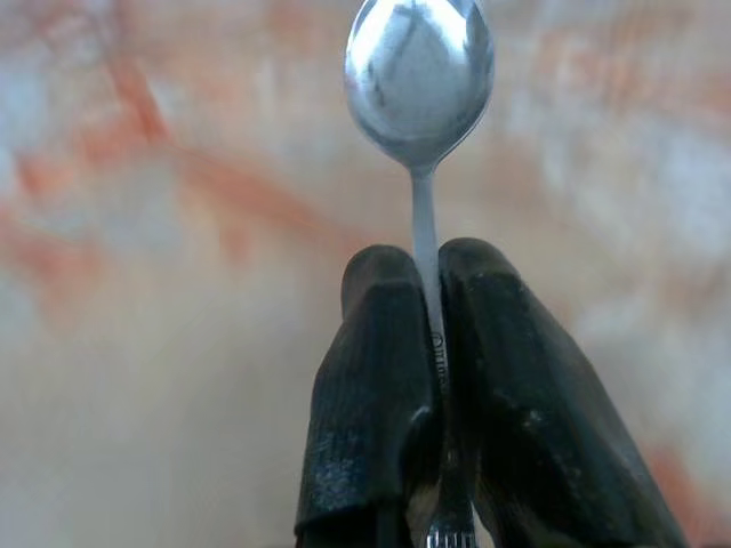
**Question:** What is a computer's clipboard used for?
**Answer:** It temporarily holds copied or cut text, images or files so they can be pasted somewhere else.

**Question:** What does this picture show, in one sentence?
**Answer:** A black gripper is holding a silver spoon in front of a blurred, patchy beige and orange background.

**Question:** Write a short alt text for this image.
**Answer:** Silver spoon pinched between two black gripper fingers over a blurry mottled surface.

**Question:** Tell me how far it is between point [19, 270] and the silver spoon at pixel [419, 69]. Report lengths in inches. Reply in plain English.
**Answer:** The distance is about 6.3 inches.

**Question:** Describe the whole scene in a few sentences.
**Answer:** Two black gripper fingers hold a shiny metal spoon by its handle, with the bowl of the spoon pointing toward the top of the picture. Behind it is a blurry surface in beige and pale grey with patches of reddish orange.

